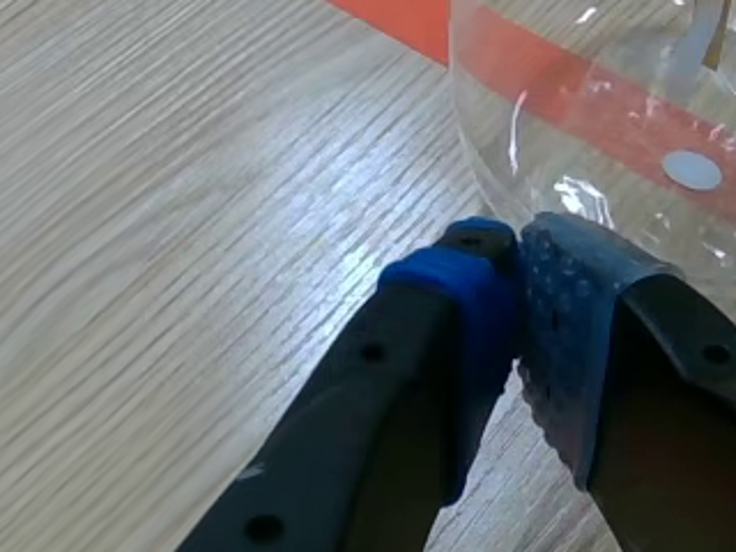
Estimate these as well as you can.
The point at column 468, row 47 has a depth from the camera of 0.210m.
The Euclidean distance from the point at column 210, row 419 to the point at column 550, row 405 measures 0.074m.
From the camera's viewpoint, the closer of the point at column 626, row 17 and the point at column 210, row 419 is the point at column 210, row 419.
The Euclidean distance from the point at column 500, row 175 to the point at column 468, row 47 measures 0.040m.
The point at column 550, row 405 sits 0.121m from the camera.
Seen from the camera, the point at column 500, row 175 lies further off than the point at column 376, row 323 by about 0.089m.
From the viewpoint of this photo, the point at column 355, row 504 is 0.073m away.
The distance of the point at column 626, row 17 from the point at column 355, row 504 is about 0.169m.
